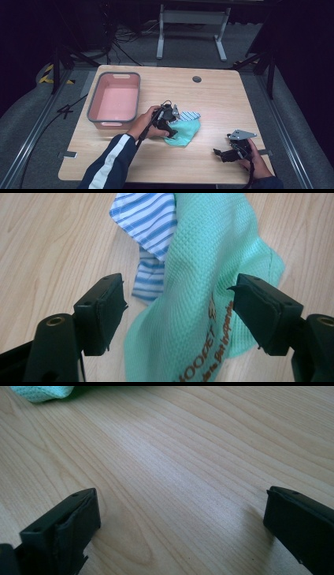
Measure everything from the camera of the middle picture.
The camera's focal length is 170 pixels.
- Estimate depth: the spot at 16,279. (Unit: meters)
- I'd say 0.181m.
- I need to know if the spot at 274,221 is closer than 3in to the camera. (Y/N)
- N
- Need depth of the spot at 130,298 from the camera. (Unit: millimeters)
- Roughly 161mm.
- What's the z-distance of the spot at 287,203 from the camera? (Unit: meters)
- It's about 0.159m away.
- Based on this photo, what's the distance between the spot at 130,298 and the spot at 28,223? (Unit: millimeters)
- Just about 152mm.
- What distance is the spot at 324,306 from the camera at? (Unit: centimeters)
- It's about 14.0cm away.
